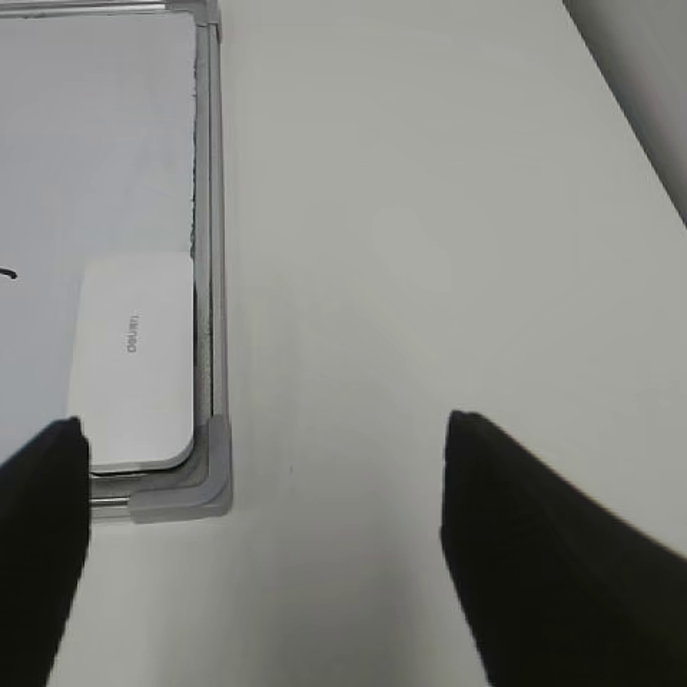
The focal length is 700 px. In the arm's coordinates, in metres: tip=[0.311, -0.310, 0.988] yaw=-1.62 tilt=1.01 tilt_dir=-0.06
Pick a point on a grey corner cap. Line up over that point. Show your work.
Grey corner cap: at (205, 500)
Where the gripper would land: (252, 656)
Gap right in the image ≈ -0.022 m
Gap up in the image ≈ 0.066 m
Image right, in the arm's axes = (cos(yaw), sin(yaw)) = (cos(-1.62), sin(-1.62)) = (-0.049, -0.999)
Image up, in the arm's axes = (-sin(yaw), cos(yaw)) = (0.999, -0.049)
Move = gap right × image right + gap up × image up = -0.022 × (-0.049, -0.999) + 0.066 × (0.999, -0.049) = (0.067, 0.019) m
New position = tip + move = (0.311, -0.310) + (0.067, 0.019) = (0.378, -0.291) m
Length of the move = √(0.067² + 0.019²) = 0.070 m
Already lined up (within 0.02 m)? 0.070 ≥ 0.02, so no
